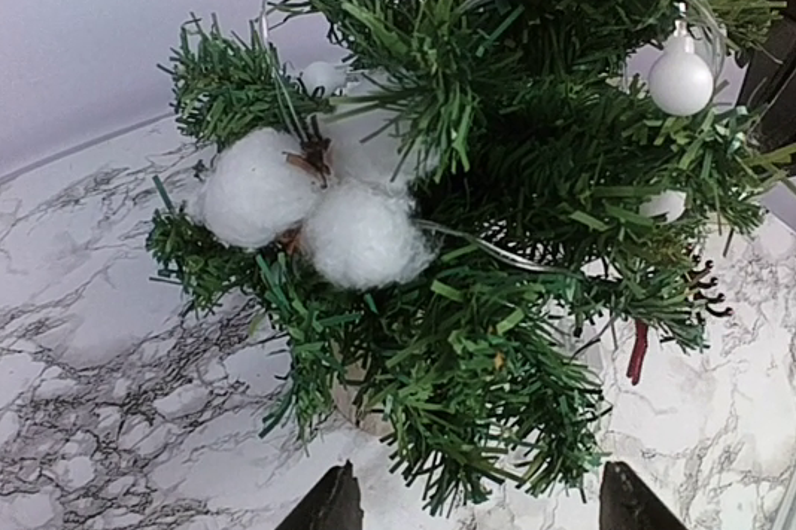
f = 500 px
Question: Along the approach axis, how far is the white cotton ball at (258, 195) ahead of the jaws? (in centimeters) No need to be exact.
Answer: 4

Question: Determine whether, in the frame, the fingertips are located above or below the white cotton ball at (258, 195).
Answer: below

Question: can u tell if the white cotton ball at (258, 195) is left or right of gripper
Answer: left

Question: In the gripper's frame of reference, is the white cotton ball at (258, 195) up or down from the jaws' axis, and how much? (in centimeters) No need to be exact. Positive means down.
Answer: -5

